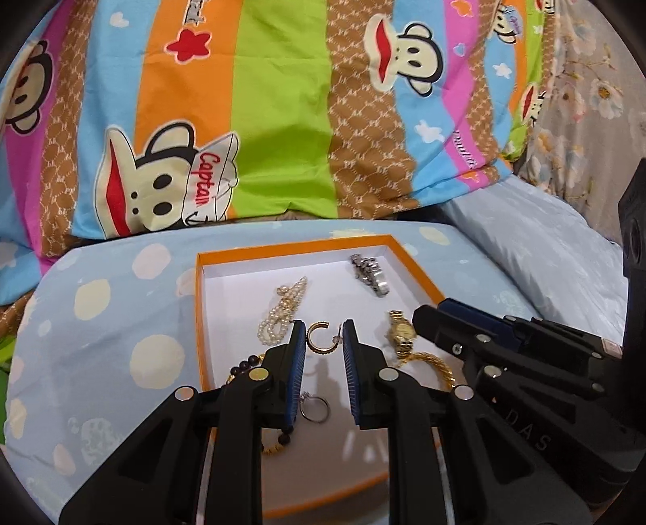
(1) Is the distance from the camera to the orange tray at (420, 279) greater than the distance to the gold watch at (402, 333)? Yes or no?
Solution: Yes.
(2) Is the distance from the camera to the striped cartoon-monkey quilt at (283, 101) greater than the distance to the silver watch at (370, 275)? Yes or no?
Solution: Yes.
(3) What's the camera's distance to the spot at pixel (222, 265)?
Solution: 21.7 centimeters.
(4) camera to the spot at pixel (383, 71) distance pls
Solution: 34.5 centimeters.
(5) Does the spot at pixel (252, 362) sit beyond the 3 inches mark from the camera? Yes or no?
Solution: Yes.
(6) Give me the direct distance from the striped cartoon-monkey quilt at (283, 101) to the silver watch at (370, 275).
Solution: 25.7 centimeters.
